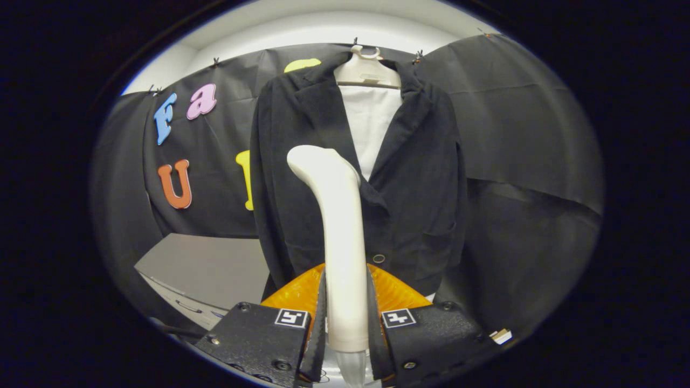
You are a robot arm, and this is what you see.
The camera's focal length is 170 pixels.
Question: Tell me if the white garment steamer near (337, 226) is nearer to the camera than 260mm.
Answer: Yes.

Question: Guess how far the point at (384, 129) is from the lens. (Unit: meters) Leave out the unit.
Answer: 0.267

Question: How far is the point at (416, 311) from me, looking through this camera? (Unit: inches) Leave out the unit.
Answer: 2.4

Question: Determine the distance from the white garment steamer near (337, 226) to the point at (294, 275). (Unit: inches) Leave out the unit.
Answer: 11.8

